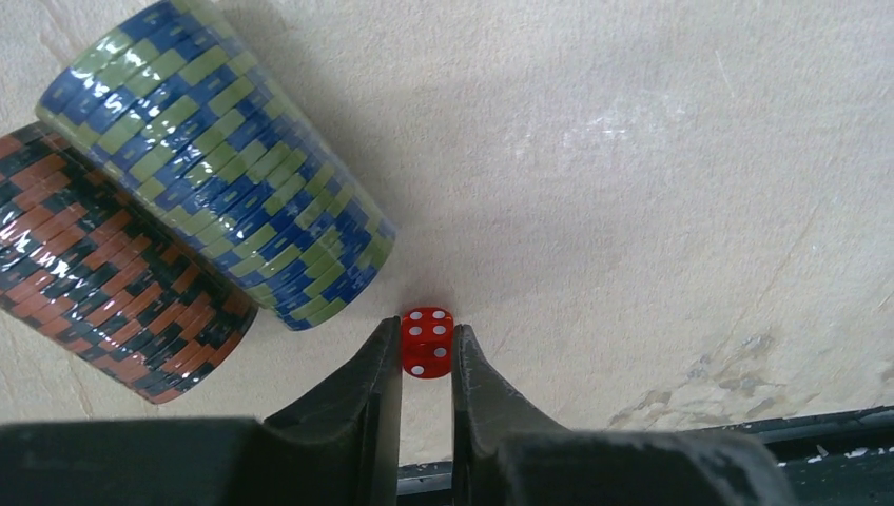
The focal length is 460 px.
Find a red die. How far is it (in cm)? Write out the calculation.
Location: (426, 324)
Edge pixels: (426, 308), (426, 377)
Apparent size = 377 - 308 = 69 px
True size ≈ 2.3 cm
Depth = focal length × true size / apparent size = 460 × 2.3 / 69 = 15.3 cm
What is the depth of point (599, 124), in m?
0.126
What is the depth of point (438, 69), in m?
0.115
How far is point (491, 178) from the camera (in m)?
0.133
